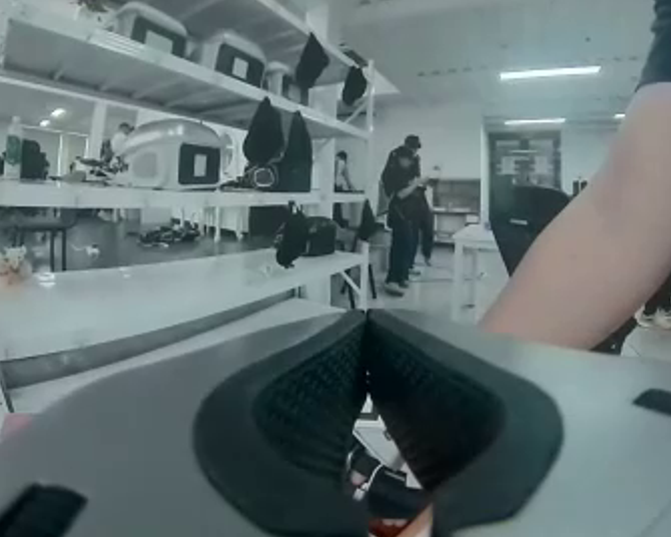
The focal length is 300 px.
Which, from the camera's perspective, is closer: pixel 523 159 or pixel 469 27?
pixel 469 27

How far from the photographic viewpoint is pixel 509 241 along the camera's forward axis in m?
1.22

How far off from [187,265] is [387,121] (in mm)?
4701

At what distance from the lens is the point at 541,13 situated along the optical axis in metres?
1.89

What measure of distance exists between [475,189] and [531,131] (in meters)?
1.61

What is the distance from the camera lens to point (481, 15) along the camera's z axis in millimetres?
2131

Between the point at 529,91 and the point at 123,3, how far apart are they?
5.80 meters

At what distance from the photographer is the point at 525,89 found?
13.183ft

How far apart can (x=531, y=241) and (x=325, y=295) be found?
7.448 ft

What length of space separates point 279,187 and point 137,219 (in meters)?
4.96

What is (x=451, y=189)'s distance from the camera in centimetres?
519.1

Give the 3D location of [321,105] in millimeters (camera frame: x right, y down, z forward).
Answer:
(-134, -1341, 2260)

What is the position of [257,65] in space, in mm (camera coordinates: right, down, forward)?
(-362, -858, 1092)

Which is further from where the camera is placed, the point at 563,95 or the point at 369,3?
the point at 563,95

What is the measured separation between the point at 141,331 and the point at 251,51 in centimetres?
115.1

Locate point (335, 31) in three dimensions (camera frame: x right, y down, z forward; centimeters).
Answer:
(-2.9, -208.6, 213.4)

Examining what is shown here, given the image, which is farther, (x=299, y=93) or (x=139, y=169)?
(x=299, y=93)

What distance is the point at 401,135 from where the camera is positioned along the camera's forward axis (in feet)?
16.40

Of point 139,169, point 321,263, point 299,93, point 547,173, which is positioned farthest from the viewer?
point 547,173

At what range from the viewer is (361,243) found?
216.4cm

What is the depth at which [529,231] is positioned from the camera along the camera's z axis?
1.05 metres

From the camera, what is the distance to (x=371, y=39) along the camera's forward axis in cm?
272.7

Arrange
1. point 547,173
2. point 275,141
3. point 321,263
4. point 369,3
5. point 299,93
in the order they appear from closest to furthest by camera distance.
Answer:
point 275,141 < point 299,93 < point 321,263 < point 369,3 < point 547,173
